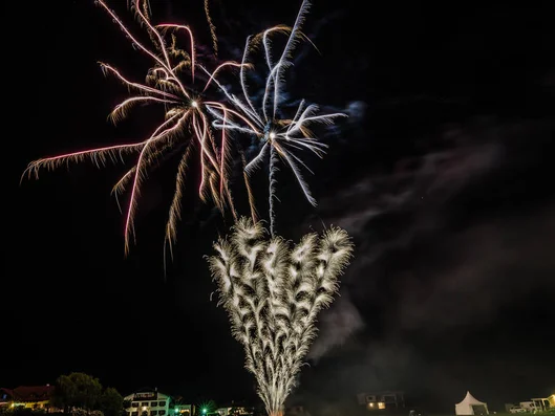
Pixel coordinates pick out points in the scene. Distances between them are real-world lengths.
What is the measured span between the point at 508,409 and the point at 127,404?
62240 mm

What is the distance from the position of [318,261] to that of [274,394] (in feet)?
24.8

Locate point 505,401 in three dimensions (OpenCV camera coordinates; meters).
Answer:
(30.95, 26.44, 56.25)

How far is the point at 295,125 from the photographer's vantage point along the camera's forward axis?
17.0m

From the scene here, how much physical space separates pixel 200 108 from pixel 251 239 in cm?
698

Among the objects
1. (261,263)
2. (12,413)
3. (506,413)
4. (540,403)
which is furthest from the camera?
(540,403)

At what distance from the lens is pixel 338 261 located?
68.8 feet

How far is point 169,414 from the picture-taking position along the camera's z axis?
78.5m

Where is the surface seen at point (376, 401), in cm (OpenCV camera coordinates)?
(1309, 2583, 5462)

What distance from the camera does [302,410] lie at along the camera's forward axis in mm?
46956

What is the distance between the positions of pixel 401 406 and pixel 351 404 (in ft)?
21.0

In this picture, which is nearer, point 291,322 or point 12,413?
point 291,322

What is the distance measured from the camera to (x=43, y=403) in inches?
2764

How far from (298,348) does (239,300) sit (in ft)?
13.1

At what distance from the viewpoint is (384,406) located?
53043mm

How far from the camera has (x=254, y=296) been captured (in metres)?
21.2

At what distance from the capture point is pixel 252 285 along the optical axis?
69.2 ft

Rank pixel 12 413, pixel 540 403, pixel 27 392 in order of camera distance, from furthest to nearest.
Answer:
pixel 27 392
pixel 540 403
pixel 12 413

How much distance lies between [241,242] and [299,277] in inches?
136

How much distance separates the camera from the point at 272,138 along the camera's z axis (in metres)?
17.6

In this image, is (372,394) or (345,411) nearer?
(345,411)

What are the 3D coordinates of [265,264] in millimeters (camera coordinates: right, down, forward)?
(-590, 2889, 20756)

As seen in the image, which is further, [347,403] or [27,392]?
[27,392]
